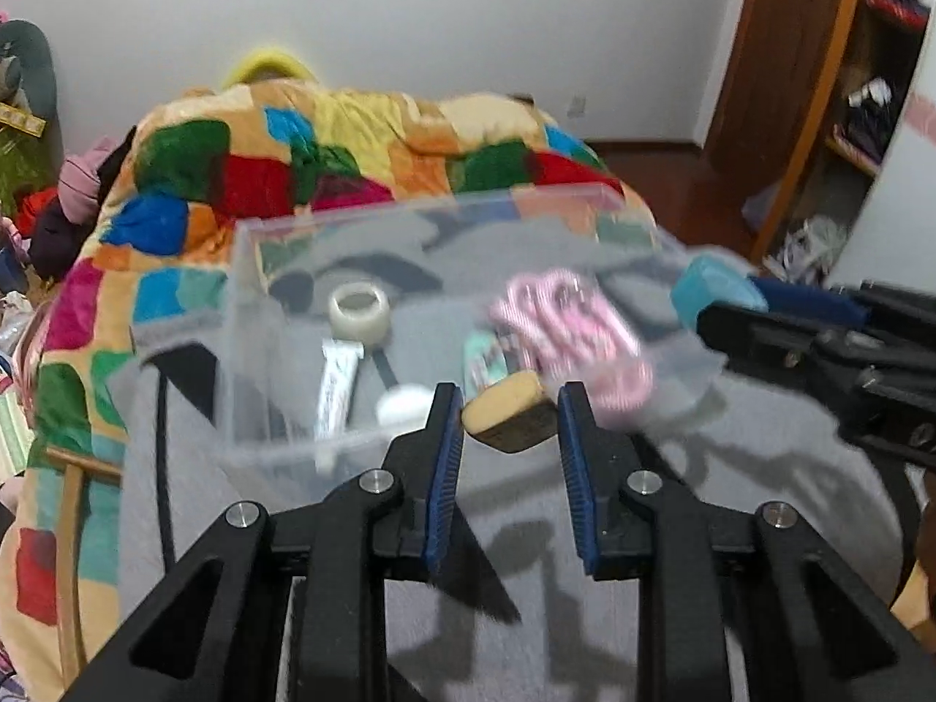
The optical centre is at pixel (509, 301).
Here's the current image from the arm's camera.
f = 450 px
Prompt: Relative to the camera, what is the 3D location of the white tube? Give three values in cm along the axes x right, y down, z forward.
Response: (-9.5, 5.1, 22.7)

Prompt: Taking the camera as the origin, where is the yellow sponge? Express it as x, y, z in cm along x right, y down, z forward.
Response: (-0.1, 3.3, 11.7)

